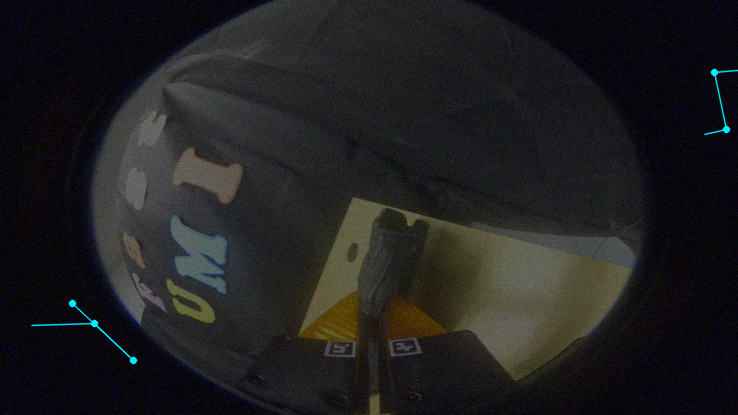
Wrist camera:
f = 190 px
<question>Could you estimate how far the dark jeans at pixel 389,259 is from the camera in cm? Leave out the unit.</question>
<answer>11.5</answer>
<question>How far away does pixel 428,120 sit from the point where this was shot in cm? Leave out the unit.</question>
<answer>39.0</answer>
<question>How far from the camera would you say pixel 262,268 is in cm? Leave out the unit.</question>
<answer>61.5</answer>
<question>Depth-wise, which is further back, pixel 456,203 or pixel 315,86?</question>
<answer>pixel 456,203</answer>
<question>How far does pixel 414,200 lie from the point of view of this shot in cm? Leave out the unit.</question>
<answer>84.5</answer>
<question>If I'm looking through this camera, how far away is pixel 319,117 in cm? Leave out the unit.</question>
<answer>55.7</answer>
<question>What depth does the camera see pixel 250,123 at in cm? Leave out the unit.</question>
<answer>52.5</answer>
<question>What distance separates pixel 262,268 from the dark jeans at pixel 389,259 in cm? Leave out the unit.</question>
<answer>70.4</answer>
